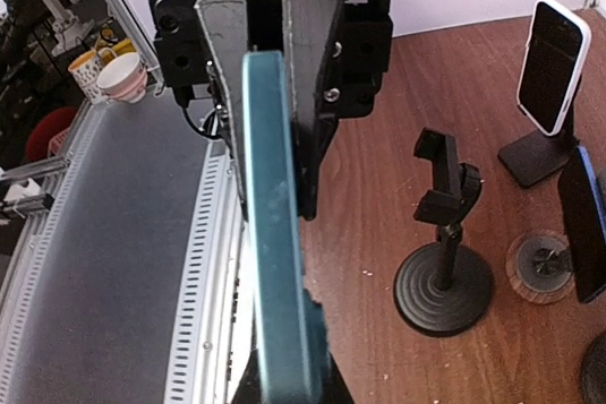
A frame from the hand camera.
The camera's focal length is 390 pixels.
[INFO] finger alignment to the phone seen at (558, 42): Right by 11 in, then up by 3 in
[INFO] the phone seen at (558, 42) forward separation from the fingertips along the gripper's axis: 11 in
